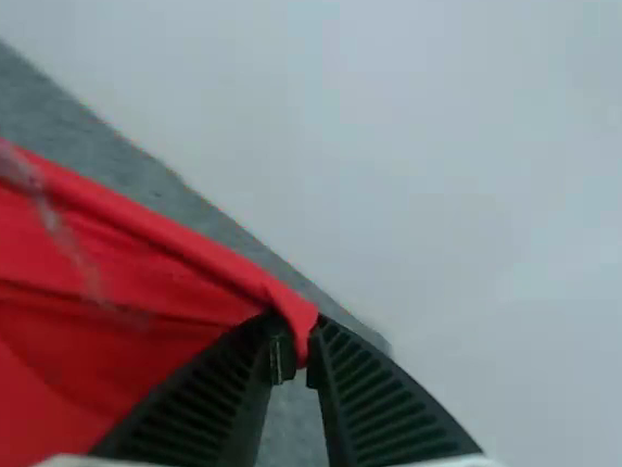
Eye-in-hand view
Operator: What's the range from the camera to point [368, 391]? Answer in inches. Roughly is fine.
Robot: About 4 inches
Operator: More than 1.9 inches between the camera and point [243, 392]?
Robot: Yes
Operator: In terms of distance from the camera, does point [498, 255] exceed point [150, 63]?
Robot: Yes
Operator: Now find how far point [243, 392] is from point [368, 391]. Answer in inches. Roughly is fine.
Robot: About 1 inch
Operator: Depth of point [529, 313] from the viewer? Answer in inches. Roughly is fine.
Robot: About 24 inches
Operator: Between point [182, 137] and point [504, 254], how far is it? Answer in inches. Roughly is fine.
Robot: About 15 inches
